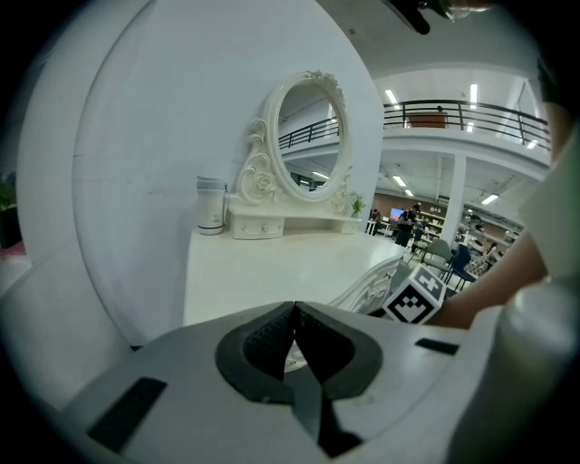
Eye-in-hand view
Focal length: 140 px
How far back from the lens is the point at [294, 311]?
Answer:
9.6 centimeters
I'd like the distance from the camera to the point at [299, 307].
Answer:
9.3 centimeters
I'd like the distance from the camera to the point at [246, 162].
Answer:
45.8 centimeters
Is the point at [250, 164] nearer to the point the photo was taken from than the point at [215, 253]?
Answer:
nope
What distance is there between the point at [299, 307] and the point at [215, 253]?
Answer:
28.4 centimeters
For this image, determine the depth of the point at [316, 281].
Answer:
27.0 centimeters
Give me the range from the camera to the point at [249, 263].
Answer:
29.5 centimeters
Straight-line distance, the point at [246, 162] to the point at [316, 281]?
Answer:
46.1 centimeters
